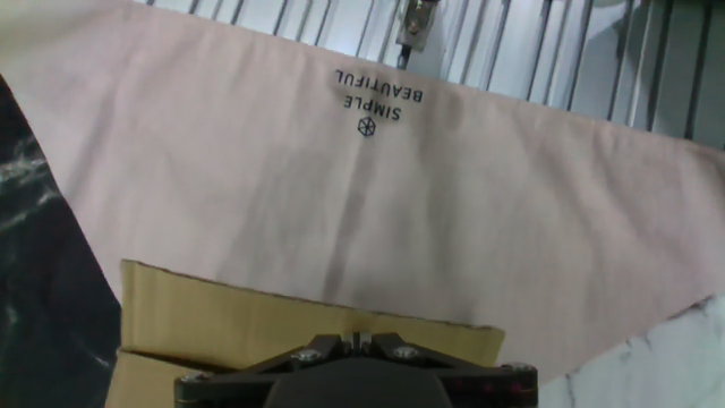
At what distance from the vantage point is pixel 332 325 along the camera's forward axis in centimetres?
25.9

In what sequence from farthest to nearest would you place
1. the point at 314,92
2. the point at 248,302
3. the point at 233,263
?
the point at 314,92, the point at 233,263, the point at 248,302

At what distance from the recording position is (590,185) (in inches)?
18.23

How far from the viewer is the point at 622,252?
1.493ft

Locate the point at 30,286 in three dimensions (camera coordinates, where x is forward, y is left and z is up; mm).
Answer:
(416, 272, -70)

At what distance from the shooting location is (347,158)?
0.452m

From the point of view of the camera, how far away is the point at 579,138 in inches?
18.49

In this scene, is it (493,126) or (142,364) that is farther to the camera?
(493,126)

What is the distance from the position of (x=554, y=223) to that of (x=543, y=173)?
46mm

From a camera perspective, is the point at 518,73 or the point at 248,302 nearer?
the point at 248,302

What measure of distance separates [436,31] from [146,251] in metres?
0.325

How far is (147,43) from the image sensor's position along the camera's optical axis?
0.456 m

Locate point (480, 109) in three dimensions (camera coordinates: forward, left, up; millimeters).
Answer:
(467, -105, 82)

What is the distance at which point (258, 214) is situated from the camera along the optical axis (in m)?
0.439

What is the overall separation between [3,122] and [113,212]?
124 mm

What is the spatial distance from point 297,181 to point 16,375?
0.269 metres

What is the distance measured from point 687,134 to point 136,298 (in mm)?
485

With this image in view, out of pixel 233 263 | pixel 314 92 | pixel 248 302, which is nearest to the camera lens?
pixel 248 302

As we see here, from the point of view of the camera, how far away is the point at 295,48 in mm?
465

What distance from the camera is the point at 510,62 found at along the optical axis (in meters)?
0.483

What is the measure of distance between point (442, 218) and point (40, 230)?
0.337 metres

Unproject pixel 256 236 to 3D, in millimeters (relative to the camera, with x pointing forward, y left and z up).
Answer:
(436, 93, -31)
